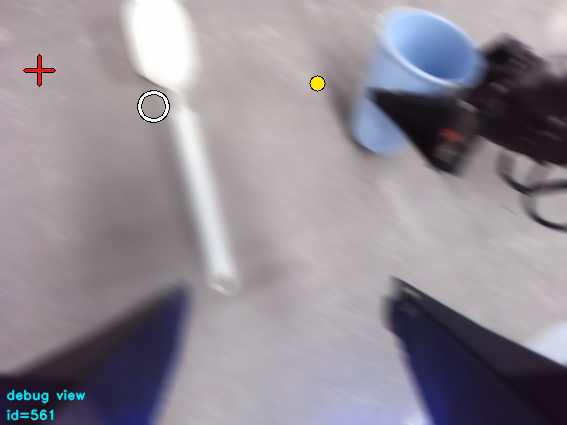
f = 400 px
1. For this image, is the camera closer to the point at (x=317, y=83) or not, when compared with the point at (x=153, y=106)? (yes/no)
No
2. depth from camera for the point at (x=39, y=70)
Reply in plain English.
I'd estimate 35.9 cm.
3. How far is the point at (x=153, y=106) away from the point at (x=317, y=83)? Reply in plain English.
Around 17.7 cm, point to point.
